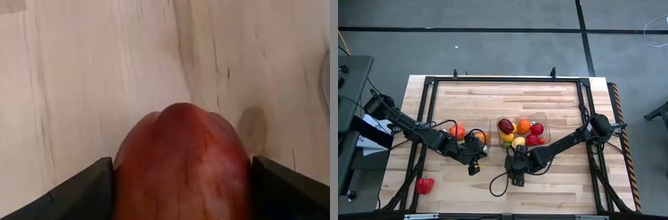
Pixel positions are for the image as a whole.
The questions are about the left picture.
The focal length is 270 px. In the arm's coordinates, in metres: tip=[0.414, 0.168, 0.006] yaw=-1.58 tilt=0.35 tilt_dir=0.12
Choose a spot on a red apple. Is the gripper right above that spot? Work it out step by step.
Red apple: at (180, 190)
Where the gripper would land: (187, 170)
Offset right in the picture ≈ -0.003 m
Offset up in the picture ≈ -0.001 m
Picture right, in the arm's axes = (cos(yaw), sin(yaw)) = (cos(-1.58), sin(-1.58)) = (-0.009, -1.000)
Picture up, in the arm's axes = (-sin(yaw), cos(yaw)) = (1.000, -0.009)
Move = offset right · picture right + offset up · picture up = -0.003 · (-0.009, -1.000) + (-0.001) · (1.000, -0.009) = (-0.001, 0.003) m
Target = tip + move = (0.414, 0.168) + (-0.001, 0.003) = (0.413, 0.171) m
Distance to move = √((-0.001)² + 0.003²) = 0.003 m
Lined up (within 0.02 m)? 0.003 < 0.02, so yes
